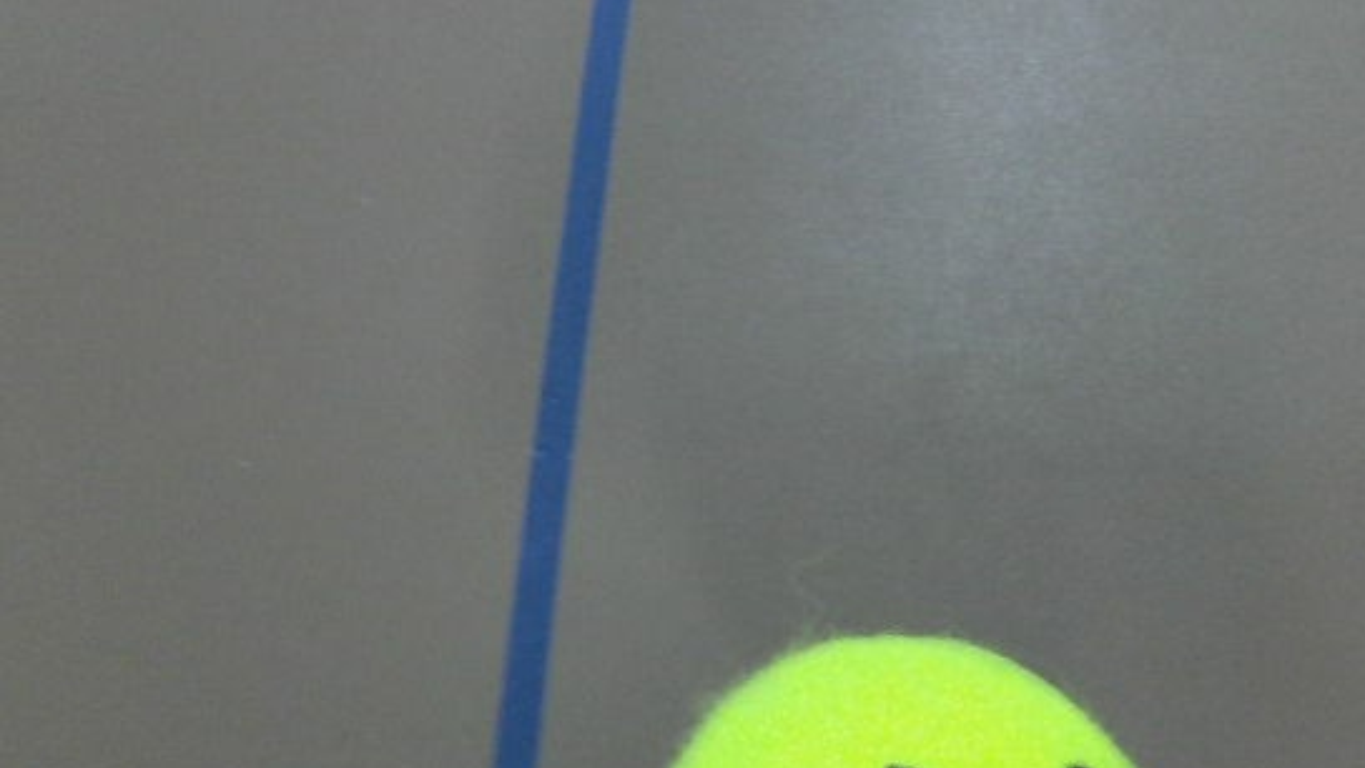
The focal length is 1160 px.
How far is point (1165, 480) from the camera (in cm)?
28.8
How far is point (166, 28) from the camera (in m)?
0.354
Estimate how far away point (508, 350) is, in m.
0.313
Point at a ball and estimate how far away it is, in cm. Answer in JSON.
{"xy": [866, 739], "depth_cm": 13.7}
